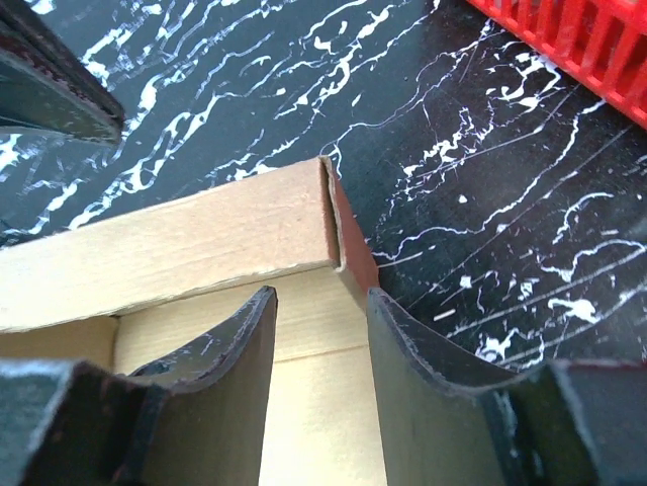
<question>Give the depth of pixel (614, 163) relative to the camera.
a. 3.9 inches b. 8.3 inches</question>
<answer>b. 8.3 inches</answer>
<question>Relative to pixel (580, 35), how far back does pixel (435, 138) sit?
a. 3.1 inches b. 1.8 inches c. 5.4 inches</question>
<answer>b. 1.8 inches</answer>
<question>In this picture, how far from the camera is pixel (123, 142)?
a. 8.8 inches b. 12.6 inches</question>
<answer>b. 12.6 inches</answer>
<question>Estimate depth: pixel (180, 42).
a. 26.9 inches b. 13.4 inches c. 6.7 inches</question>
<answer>b. 13.4 inches</answer>
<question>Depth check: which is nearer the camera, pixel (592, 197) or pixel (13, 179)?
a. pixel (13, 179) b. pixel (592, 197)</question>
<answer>b. pixel (592, 197)</answer>
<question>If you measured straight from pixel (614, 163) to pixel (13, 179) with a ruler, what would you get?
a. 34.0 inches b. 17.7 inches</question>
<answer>b. 17.7 inches</answer>
